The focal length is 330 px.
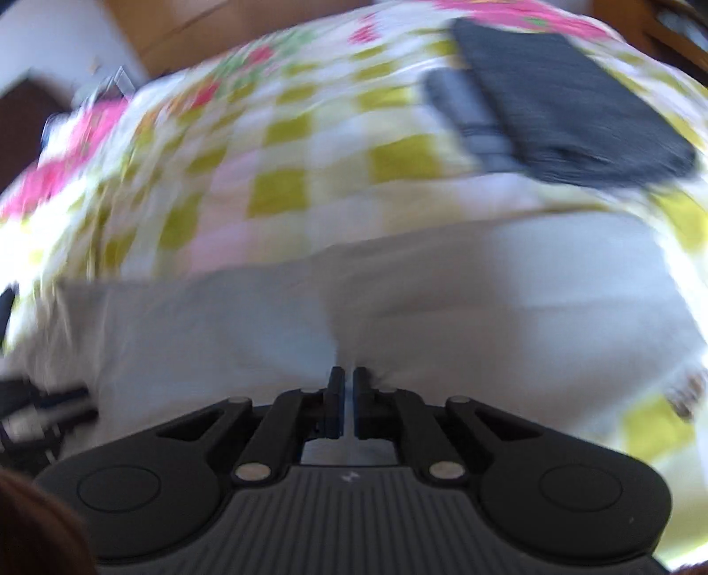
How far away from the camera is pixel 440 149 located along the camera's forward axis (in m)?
0.26

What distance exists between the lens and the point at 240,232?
27.0cm

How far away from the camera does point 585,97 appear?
204 mm

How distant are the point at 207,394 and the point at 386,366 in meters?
0.11

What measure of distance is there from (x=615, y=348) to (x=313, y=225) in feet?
0.74

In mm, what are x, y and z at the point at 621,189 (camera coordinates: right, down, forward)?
(222, -88, 189)

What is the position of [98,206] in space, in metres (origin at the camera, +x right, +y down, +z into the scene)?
(-0.465, -0.170, 0.462)

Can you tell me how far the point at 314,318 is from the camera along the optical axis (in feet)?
0.57

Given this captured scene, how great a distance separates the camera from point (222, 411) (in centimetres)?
8.3

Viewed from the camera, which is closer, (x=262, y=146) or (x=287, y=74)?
(x=262, y=146)

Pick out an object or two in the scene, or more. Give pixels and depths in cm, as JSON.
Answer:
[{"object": "white pants", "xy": [443, 301], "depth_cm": 16.5}]

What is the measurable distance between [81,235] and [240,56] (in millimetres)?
662

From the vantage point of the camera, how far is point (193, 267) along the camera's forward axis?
265mm

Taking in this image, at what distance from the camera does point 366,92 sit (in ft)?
1.11

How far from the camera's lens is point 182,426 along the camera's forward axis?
0.236ft

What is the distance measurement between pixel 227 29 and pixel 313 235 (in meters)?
2.31

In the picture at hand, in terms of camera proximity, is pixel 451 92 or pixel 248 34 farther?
pixel 248 34
